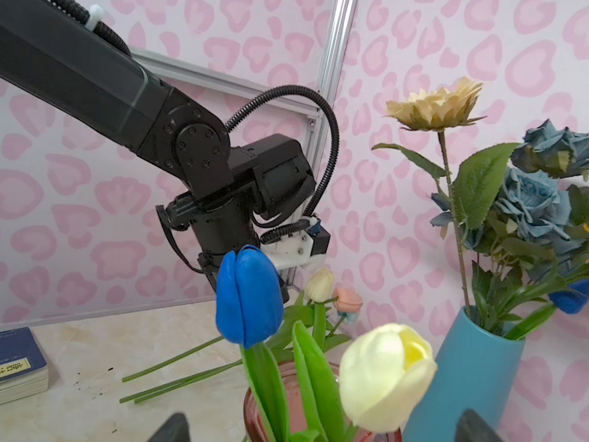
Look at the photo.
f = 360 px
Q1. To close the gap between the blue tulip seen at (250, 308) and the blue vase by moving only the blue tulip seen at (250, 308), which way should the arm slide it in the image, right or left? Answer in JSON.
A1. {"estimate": "right"}

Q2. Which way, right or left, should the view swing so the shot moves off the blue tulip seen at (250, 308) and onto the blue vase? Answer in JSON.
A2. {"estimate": "right"}

